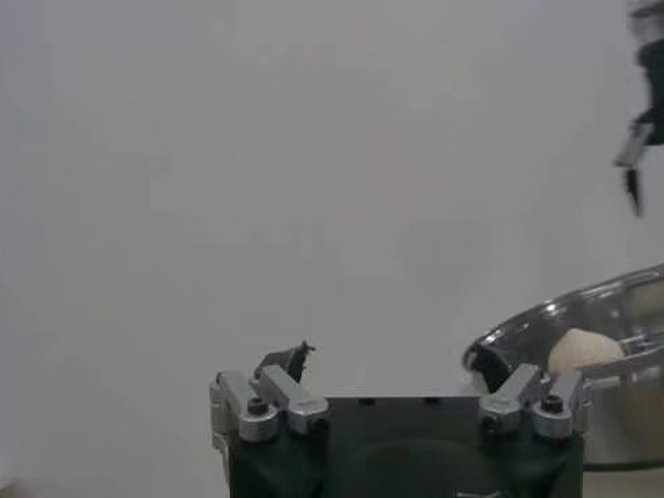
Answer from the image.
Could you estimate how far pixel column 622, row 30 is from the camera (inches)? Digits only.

31.1

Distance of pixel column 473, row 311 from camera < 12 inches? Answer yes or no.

No

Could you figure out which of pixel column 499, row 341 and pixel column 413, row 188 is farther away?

pixel column 413, row 188

